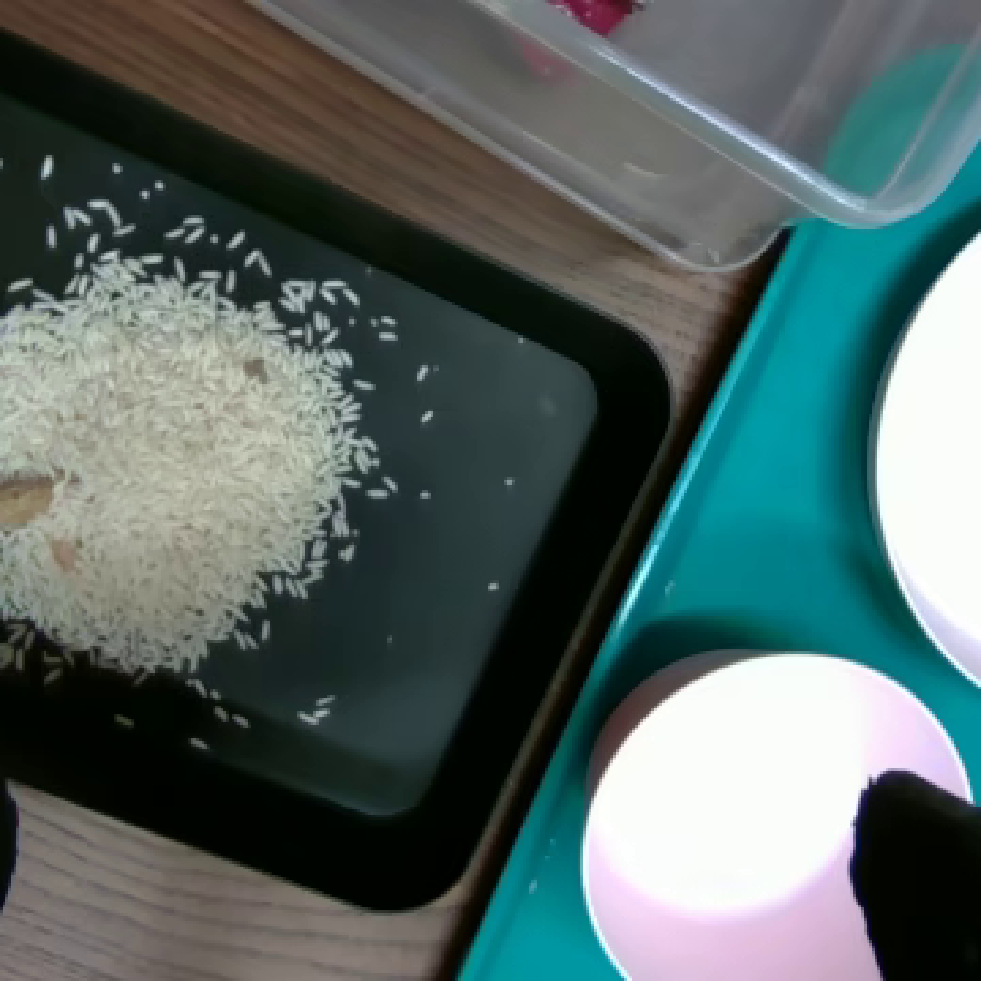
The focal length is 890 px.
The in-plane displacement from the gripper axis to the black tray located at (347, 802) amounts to 1.2 inches left and 5.9 inches down.
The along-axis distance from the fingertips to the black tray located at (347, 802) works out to 5.9 inches.
